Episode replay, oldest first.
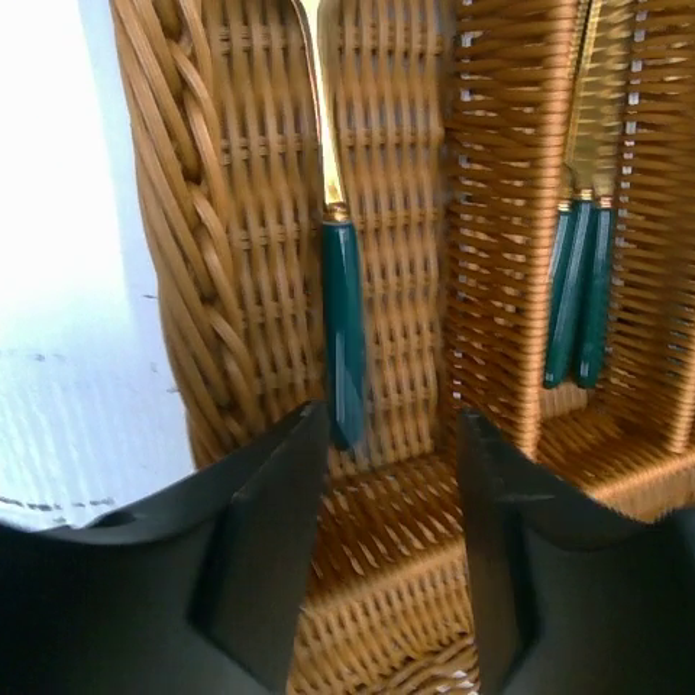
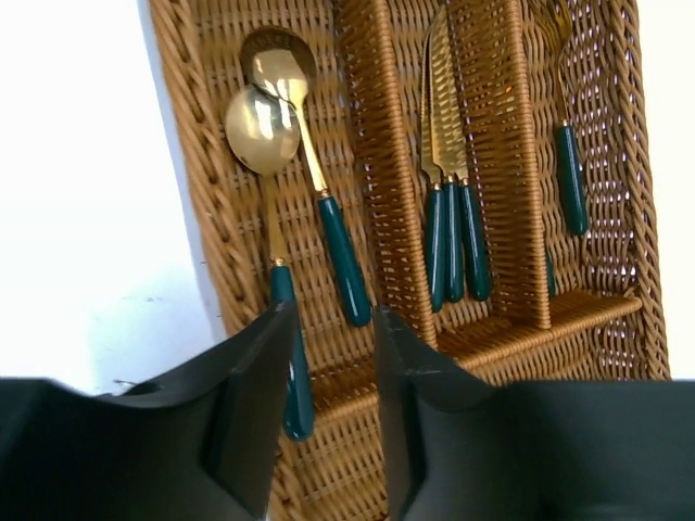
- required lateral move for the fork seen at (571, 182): right
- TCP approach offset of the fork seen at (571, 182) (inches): 6.6
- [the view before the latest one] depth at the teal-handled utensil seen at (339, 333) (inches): 7.5
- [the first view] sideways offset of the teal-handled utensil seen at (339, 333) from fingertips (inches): 0.7 to the left
